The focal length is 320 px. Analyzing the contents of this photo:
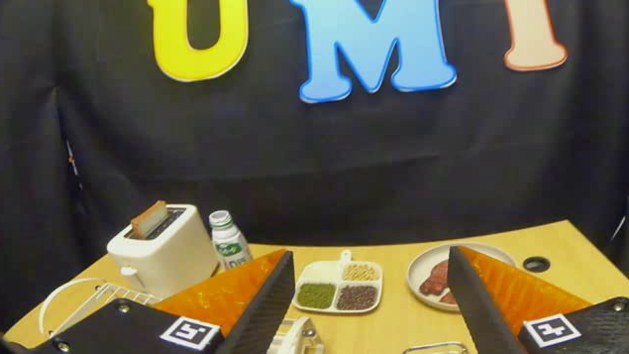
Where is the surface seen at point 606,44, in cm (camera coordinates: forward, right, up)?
(46.8, 68.1, 33.3)

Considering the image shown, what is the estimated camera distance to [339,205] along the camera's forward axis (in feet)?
2.518

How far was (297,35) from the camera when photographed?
631 mm

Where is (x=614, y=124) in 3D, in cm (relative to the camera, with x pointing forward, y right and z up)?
(53.2, 72.3, 11.2)

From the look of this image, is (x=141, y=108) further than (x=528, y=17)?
Yes

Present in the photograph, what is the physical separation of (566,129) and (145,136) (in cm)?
106.8

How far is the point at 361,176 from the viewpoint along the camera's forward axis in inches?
28.77

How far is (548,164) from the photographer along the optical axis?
64.4 cm

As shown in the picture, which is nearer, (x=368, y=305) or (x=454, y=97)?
(x=368, y=305)

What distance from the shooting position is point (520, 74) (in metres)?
0.580

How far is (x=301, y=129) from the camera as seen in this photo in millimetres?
710

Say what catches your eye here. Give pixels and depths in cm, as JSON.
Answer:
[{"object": "white bottle", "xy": [227, 241], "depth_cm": 51.7}, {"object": "white toaster", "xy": [164, 250], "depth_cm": 49.5}, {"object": "sectioned tray", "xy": [338, 285], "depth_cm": 56.0}]

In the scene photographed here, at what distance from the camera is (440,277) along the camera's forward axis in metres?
0.517

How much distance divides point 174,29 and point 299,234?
65.4 cm

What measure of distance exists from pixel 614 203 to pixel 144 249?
1.072 meters

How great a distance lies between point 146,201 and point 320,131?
571mm

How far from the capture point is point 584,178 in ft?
2.071

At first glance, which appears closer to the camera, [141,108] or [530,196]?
[530,196]
